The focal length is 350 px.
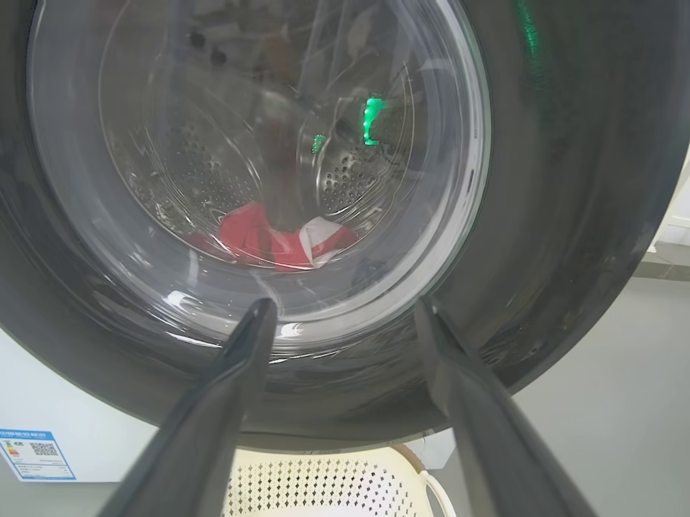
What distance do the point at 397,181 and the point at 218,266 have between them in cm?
20.1

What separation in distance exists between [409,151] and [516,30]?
0.385ft

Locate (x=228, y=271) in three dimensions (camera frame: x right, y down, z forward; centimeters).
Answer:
(-12.1, 1.5, 36.5)

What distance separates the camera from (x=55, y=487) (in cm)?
44.6

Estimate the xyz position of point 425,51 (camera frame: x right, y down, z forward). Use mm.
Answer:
(61, -156, 267)

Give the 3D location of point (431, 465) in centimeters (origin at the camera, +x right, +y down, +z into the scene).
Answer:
(13.6, 32.5, 52.3)

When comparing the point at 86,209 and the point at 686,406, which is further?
the point at 686,406

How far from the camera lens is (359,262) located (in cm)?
36.1

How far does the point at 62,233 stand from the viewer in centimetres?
28.0

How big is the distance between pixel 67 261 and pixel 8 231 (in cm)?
4.4

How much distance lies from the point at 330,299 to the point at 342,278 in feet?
0.091

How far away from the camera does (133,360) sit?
30.0 centimetres

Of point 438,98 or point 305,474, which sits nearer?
point 438,98

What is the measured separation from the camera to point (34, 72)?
0.782 ft

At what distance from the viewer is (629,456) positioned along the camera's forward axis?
639mm

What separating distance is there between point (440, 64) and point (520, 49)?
59mm

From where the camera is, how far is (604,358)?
0.916m

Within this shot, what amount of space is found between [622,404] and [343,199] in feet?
2.816

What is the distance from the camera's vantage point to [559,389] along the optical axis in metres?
0.785

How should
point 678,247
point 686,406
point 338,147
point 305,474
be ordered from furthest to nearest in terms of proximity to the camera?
point 678,247 → point 686,406 → point 305,474 → point 338,147

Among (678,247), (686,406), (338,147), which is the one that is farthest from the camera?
(678,247)

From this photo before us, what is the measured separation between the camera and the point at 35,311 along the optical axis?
0.271 metres
